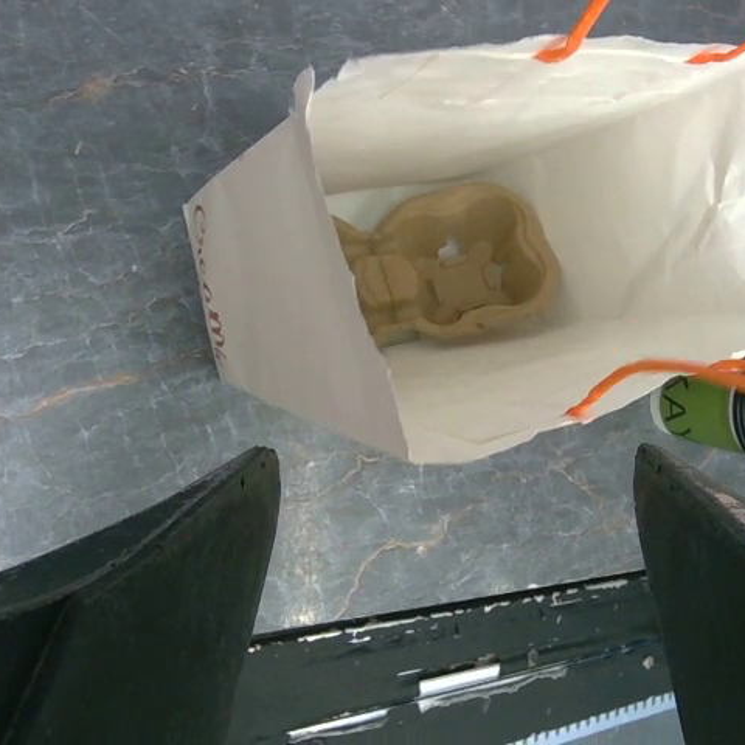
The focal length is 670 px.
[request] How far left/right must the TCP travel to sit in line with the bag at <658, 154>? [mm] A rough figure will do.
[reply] Right by 105 millimeters
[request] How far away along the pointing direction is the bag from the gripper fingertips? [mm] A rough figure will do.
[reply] 227 millimeters
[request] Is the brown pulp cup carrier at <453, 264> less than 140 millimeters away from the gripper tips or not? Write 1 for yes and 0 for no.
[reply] 0
